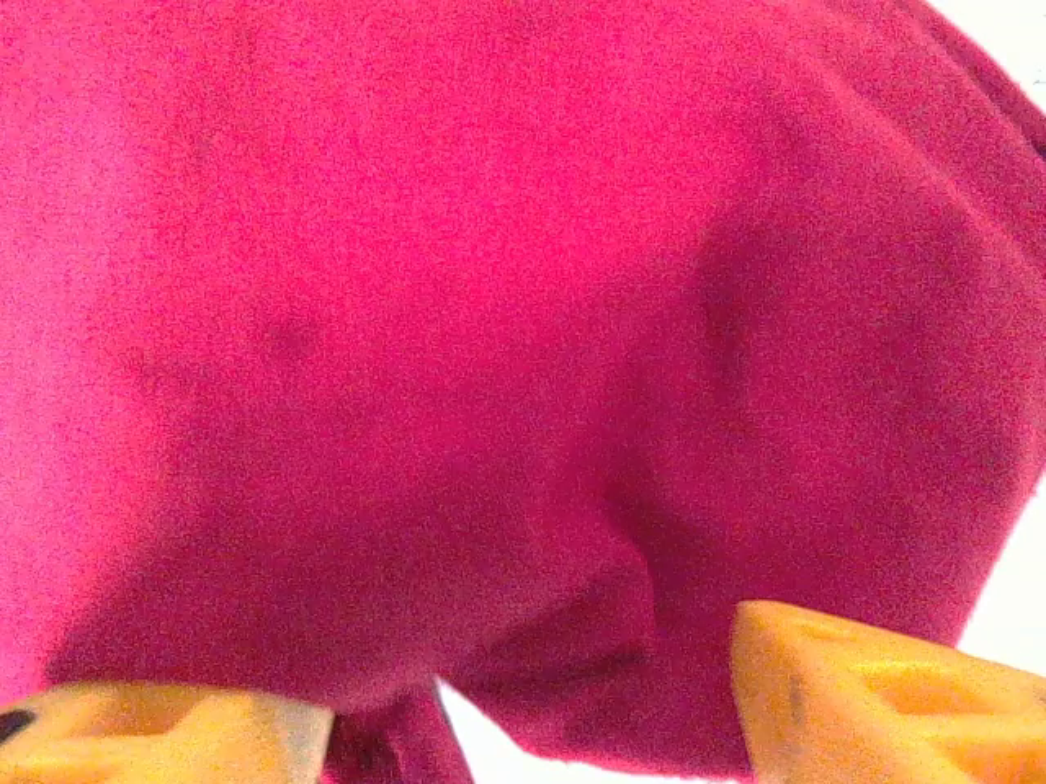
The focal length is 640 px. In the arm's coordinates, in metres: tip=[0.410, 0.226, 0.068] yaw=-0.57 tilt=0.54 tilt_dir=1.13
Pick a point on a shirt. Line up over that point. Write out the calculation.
Shirt: at (489, 374)
Spot straight below the gripper: (535, 634)
Gap right in the image ≈ -0.004 m
Gap up in the image ≈ 0.036 m
Image right, in the arm's axes = (cos(yaw), sin(yaw)) = (cos(-0.57), sin(-0.57)) = (0.842, -0.540)
Image up, in the arm's axes = (-sin(yaw), cos(yaw)) = (0.540, 0.842)
Move = gap right · image right + gap up · image up = -0.004 · (0.842, -0.540) + 0.036 · (0.540, 0.842) = (0.016, 0.032) m
Target = tip + move = (0.410, 0.226) + (0.016, 0.032) = (0.426, 0.258) m
Distance to move = √(0.016² + 0.032²) = 0.036 m
Lined up to begin with (within 0.02 m)? 0.036 ≥ 0.02, so no
